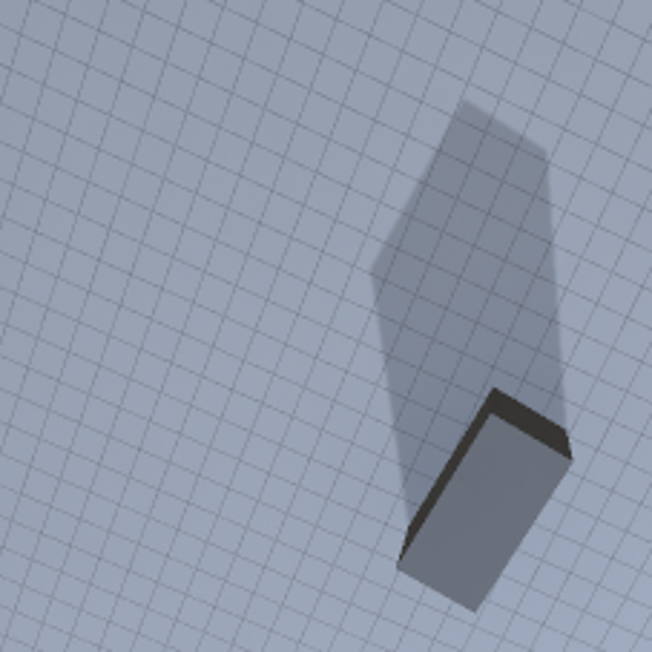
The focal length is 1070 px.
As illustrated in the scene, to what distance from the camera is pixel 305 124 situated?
26.2 centimetres

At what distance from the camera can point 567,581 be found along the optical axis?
0.873 feet

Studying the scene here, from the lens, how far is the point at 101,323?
0.28 m

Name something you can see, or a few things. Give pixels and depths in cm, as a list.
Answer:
- block (486,501): 23.5 cm

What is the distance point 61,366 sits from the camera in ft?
0.92

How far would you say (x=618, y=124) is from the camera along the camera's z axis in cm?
25.0

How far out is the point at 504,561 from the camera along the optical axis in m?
0.24

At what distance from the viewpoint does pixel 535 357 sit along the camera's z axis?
26.0 cm

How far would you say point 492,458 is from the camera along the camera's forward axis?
0.23 m
